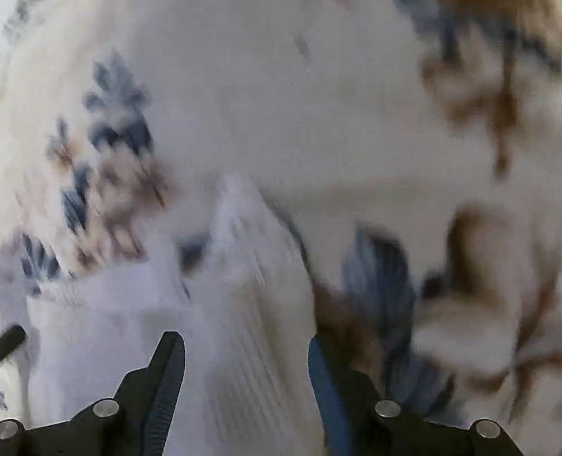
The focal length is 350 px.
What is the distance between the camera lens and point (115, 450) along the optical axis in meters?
0.059

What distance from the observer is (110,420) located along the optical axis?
6.5 centimetres

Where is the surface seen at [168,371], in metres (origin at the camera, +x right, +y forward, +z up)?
(-0.033, 0.093, -0.043)

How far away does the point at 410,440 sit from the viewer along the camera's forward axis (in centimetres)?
6.4

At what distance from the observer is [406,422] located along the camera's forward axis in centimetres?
7.0

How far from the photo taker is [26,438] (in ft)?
0.178

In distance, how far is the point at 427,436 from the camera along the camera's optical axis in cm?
6.6

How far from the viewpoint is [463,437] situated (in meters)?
0.066

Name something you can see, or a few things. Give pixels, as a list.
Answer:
- sock (248, 349)
- blanket (361, 66)

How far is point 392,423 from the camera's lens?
0.070 meters

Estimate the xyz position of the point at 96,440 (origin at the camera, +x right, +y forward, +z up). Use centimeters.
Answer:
(-4.0, 5.8, -4.6)
